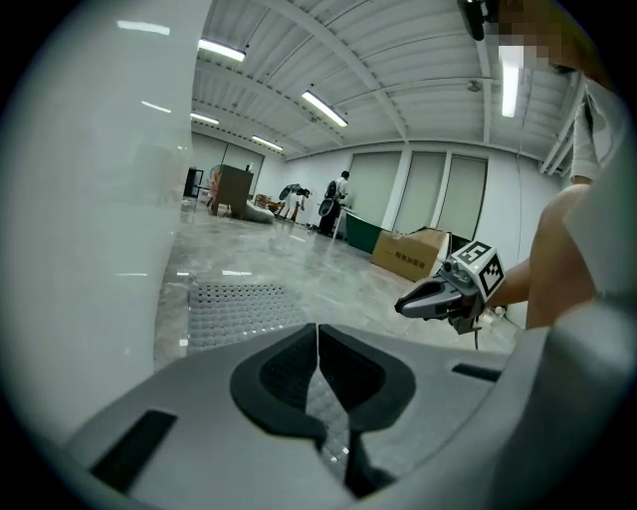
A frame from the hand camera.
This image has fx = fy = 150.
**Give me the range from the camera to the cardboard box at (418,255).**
150 cm

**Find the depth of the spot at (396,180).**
313 cm

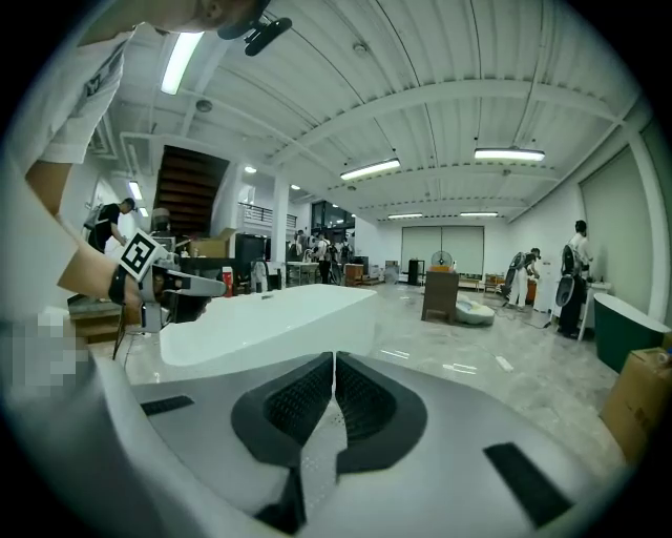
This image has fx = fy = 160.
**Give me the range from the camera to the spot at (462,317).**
195 cm

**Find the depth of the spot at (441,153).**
219 cm

